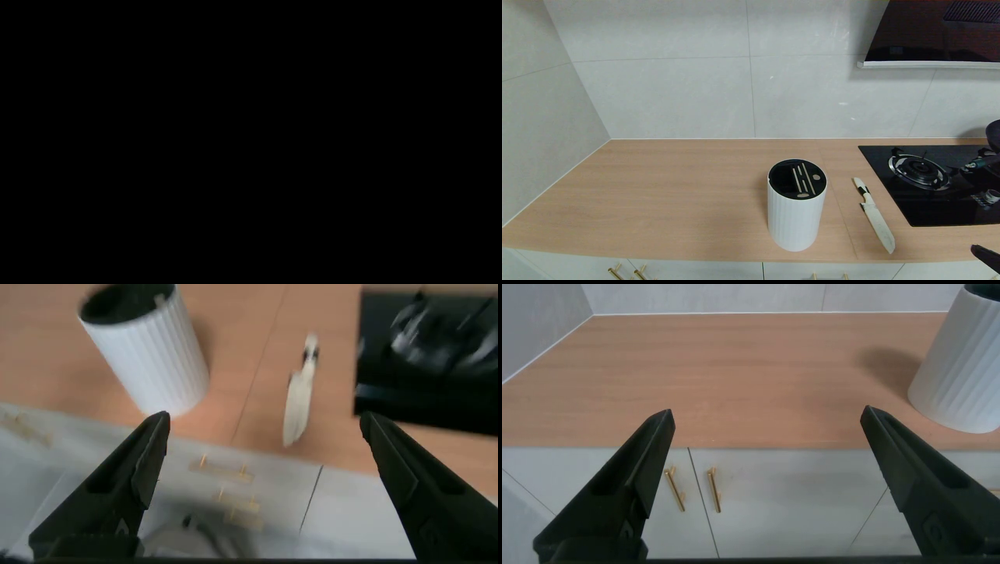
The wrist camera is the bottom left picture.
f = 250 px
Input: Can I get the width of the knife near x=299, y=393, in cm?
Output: about 4.1 centimetres
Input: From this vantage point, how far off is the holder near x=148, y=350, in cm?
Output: about 35.5 centimetres
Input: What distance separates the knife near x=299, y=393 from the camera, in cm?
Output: about 42.6 centimetres
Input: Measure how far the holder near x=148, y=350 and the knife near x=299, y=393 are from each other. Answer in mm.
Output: about 245 millimetres
